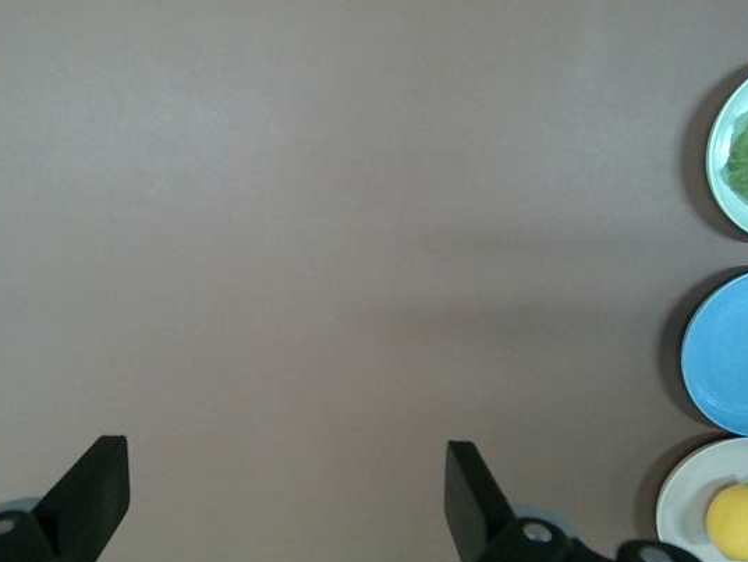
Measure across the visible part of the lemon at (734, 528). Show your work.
True size ≈ 8.1 cm
Edges: (734, 485), (734, 559)
Size in pixels = 559 − 485 = 74 px
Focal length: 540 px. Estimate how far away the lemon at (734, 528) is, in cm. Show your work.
Distance from the camera = focal length × true size / size in pixels = 540 × 8.1 / 74 = 59.1 cm
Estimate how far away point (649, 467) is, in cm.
64.6
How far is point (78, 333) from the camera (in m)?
0.64
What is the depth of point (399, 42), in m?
0.58
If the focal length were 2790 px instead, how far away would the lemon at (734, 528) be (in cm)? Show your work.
Distance from the camera = focal length × true size / size in pixels = 2790 × 8.1 / 74 = 305.4 cm
